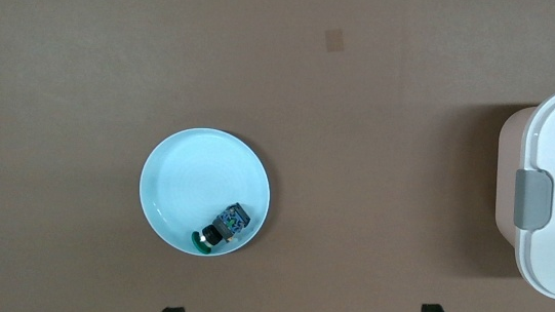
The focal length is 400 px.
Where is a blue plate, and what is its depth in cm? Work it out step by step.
Location: (201, 170)
Edges: (140, 191), (269, 191)
Apparent size = 269 - 140 = 129 px
Actual size ≈ 18.5 cm
Depth = focal length × actual size / apparent size = 400 × 18.5 / 129 = 57.4 cm
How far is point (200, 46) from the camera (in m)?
0.56
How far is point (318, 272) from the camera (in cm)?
59.6
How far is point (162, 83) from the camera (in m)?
0.56
